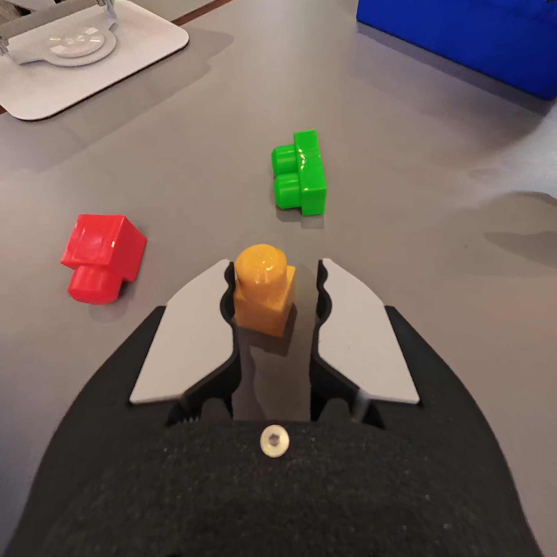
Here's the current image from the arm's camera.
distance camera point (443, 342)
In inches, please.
6.4 inches
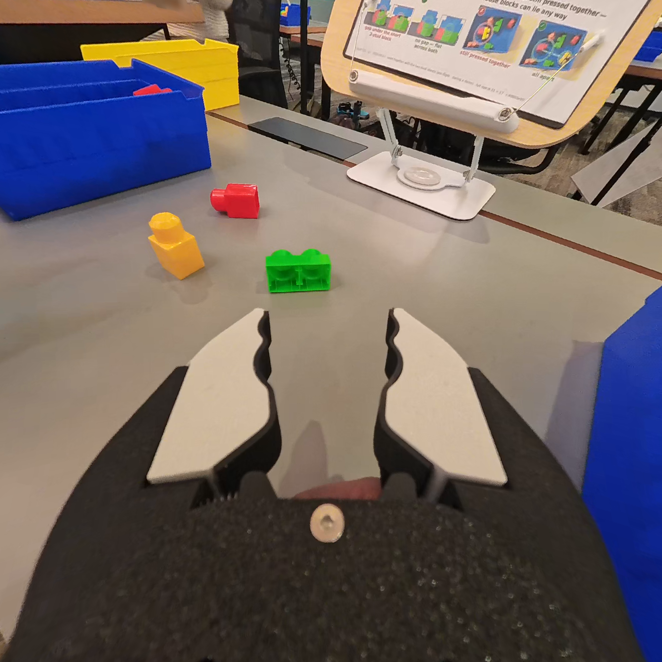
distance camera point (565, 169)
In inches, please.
103.4 inches
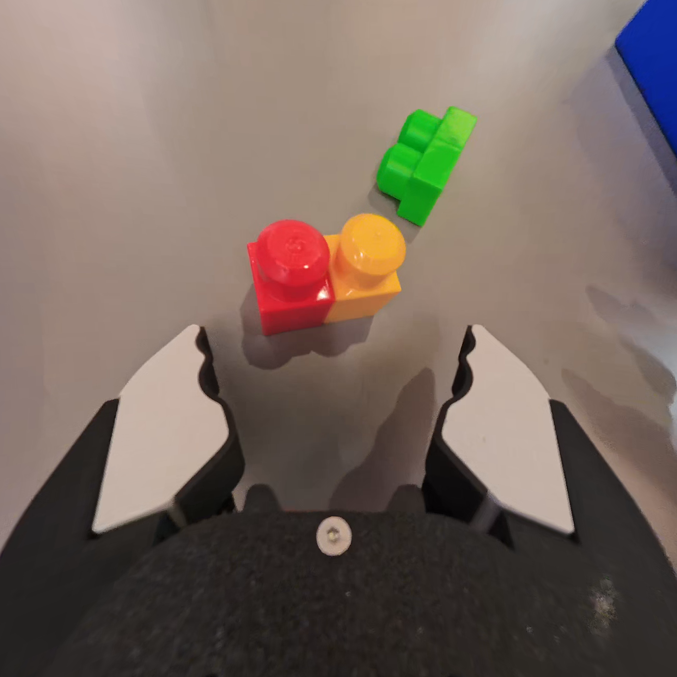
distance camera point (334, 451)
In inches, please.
5.6 inches
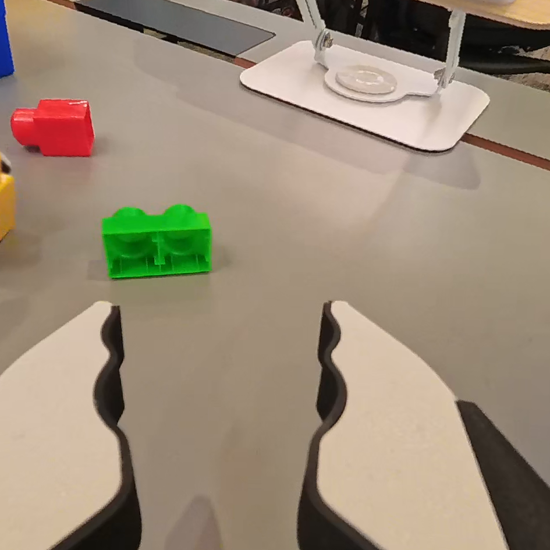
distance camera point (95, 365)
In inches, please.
3.7 inches
